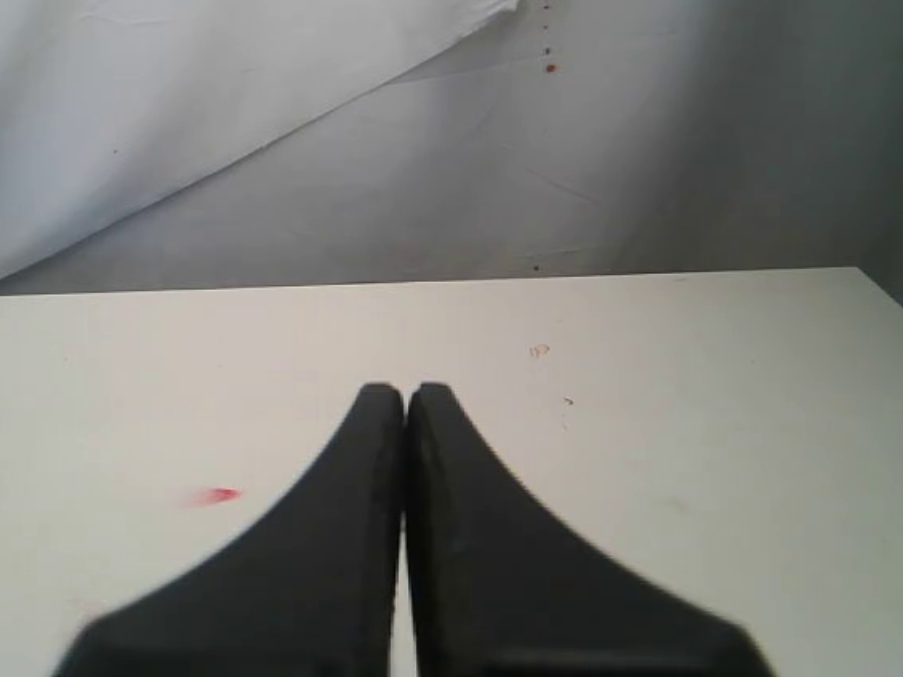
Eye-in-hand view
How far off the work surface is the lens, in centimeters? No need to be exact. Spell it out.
Thirty centimetres.

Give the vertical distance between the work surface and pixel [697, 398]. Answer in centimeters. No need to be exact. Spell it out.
Zero centimetres.

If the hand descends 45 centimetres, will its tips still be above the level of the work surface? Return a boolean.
False.

